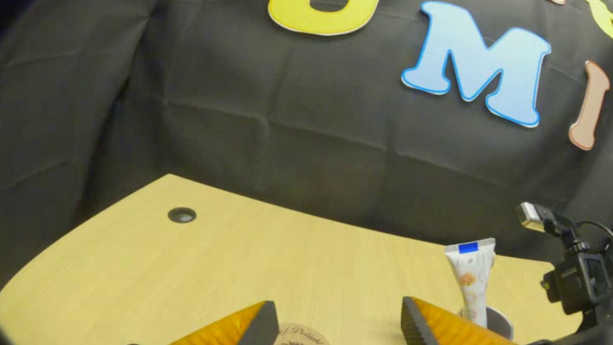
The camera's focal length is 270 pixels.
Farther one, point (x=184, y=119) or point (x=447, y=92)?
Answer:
point (x=184, y=119)
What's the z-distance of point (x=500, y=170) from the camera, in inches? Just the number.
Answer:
24.0
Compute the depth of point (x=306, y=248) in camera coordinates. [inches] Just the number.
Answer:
19.1
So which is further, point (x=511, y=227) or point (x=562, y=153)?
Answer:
point (x=511, y=227)
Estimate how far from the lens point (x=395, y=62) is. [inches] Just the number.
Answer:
23.7
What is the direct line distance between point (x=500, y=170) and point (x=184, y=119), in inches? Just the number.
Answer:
37.8
